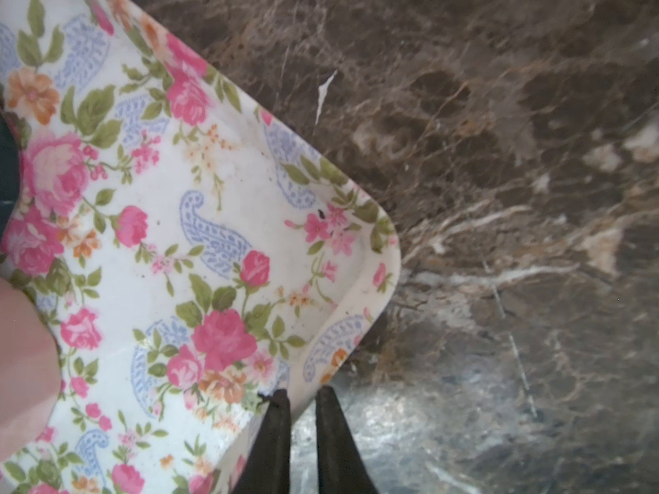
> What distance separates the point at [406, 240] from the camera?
Maybe 0.106 m.
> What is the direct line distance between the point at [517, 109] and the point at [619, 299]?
Looks like 0.072 m.
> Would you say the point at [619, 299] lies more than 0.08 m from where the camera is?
yes
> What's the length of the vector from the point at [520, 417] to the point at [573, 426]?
They're about 0.018 m apart.
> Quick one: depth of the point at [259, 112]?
About 0.099 m.
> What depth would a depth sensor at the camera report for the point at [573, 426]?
Approximately 0.111 m.
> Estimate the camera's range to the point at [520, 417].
The point at [520, 417] sits about 0.111 m away.
